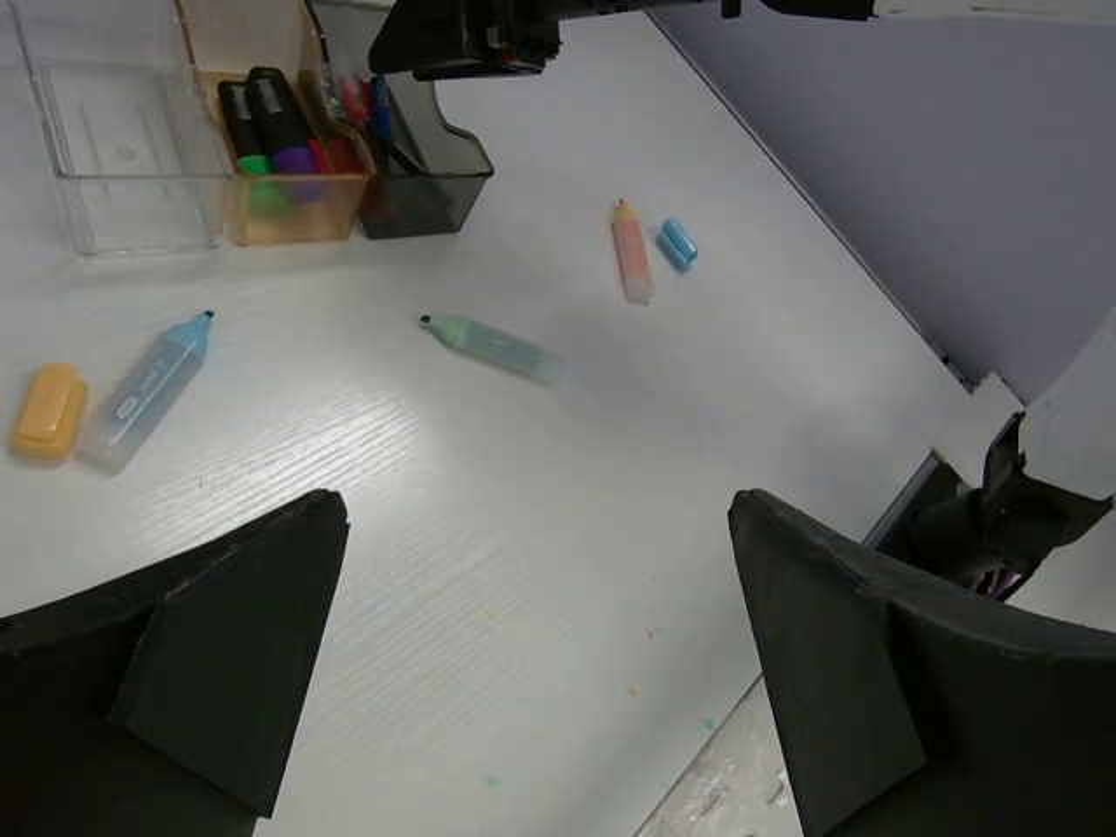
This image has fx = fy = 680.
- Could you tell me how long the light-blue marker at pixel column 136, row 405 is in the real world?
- 10.3cm
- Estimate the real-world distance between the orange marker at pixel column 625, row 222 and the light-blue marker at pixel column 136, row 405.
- 39.6cm
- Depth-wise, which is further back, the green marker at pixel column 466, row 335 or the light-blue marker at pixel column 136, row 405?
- The green marker
